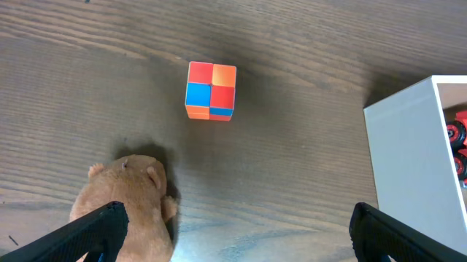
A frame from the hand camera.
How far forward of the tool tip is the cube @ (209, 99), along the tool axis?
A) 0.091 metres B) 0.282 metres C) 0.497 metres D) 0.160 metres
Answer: D) 0.160 metres
